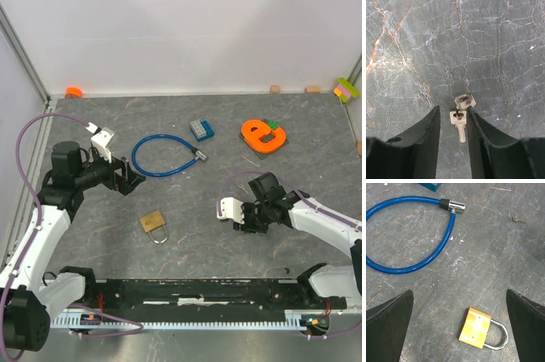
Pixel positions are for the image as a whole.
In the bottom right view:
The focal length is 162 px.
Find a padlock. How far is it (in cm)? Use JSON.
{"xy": [482, 328], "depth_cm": 31.5}
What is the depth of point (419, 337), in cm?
30.0
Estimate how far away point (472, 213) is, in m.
0.413
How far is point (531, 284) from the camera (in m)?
0.393
